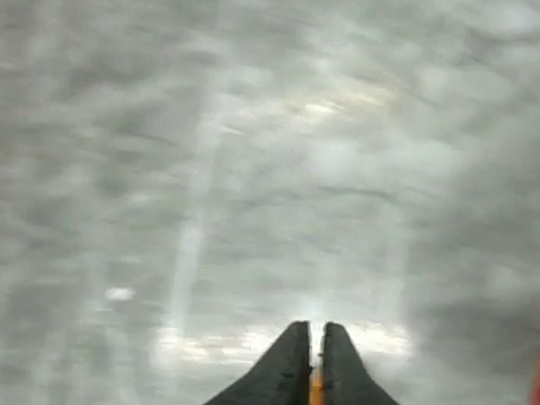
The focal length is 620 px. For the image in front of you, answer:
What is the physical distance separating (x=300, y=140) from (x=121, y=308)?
98 mm

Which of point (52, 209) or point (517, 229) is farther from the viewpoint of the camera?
point (52, 209)

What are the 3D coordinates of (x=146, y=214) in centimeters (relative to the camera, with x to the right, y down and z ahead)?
(-4.5, 0.5, 23.7)

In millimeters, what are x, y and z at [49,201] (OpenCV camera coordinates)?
(-86, 0, 254)

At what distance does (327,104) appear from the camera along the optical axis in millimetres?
206

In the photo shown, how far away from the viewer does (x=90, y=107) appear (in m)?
0.243

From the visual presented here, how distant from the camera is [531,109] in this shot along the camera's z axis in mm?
180

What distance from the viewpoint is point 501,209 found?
18.5cm

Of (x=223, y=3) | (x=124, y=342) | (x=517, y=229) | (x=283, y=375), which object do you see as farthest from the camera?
(x=124, y=342)

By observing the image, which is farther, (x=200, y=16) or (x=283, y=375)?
(x=200, y=16)

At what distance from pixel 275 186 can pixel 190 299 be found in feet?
0.180

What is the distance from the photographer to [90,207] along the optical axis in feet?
0.810

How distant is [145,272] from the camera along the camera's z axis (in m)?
0.239

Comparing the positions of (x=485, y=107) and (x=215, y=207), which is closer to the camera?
(x=485, y=107)

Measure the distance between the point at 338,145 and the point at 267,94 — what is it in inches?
1.18

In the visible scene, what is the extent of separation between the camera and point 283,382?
0.102 meters

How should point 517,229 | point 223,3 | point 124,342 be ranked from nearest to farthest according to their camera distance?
1. point 517,229
2. point 223,3
3. point 124,342

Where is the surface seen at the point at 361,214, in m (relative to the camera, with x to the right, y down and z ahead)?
(0.030, 0.004, 0.203)

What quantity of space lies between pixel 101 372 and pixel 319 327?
0.318ft

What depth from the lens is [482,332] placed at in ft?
0.622

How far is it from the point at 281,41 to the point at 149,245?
0.292ft

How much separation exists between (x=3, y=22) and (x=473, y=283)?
7.94 inches

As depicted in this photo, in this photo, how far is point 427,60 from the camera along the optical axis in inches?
7.55
